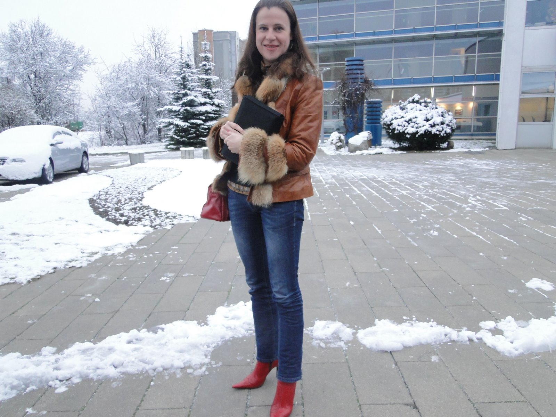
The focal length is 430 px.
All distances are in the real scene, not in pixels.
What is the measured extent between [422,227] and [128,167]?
34.2ft

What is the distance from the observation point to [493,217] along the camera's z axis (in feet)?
19.4

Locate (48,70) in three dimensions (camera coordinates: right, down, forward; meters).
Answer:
(-13.63, -8.20, 25.30)

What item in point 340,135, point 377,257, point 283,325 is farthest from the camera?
point 340,135

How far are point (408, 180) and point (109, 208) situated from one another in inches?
253

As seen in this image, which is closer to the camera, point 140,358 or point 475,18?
point 140,358

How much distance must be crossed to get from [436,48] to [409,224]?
24.8 m

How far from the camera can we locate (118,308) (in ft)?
10.8

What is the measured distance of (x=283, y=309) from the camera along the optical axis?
2.01 metres

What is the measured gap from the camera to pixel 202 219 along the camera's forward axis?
6141 millimetres

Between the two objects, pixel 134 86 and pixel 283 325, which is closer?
pixel 283 325

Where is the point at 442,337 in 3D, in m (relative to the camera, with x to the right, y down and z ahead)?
(1.05, 0.83, 2.72)

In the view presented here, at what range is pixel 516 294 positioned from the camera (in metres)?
3.34

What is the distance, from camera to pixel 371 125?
2036 cm

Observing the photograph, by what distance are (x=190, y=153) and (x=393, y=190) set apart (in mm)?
9140

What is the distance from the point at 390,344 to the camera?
2627 mm

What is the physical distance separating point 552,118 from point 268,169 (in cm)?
1911

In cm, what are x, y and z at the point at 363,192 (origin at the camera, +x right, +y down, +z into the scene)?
(165, -30, 821)

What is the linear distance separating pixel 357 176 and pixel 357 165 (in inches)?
114

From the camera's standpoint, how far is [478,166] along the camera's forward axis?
12180 millimetres

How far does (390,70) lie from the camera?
2736 centimetres

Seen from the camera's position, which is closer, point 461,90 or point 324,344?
point 324,344

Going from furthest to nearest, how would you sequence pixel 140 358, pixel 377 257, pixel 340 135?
pixel 340 135 → pixel 377 257 → pixel 140 358
